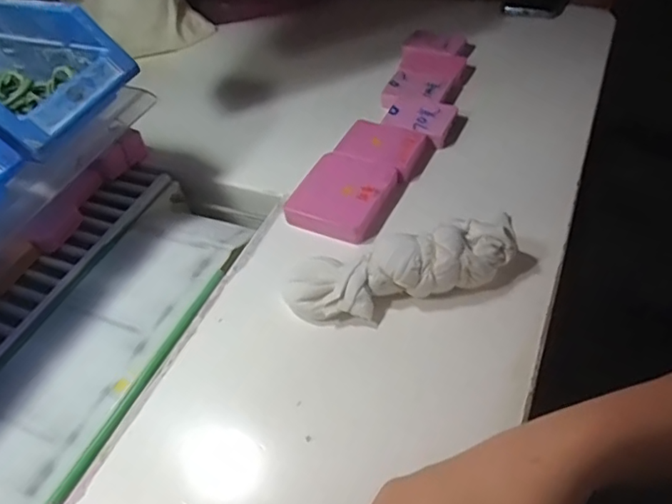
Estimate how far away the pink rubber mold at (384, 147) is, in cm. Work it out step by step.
Endpoints: (349, 128), (427, 162)
True size: about 8.6 cm
Size in the image = sqrt((427 - 349)^2 + (162 - 128)^2) = 85 px
Focal length: about 550 px
Depth = focal length * true size / size in the image = 550 * 8.6 / 85 = 55.6 cm
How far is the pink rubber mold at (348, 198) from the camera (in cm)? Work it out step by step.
Endpoints: (299, 184), (390, 211)
True size: about 8.9 cm
Size in the image = sqrt((390 - 299)^2 + (211 - 184)^2) = 95 px
Depth = focal length * true size / size in the image = 550 * 8.9 / 95 = 51.5 cm
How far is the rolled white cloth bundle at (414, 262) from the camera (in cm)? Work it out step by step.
Endpoints: (288, 307), (516, 242)
True size: about 18.5 cm
Size in the image = sqrt((516 - 288)^2 + (307 - 242)^2) = 237 px
Depth = focal length * true size / size in the image = 550 * 18.5 / 237 = 42.9 cm
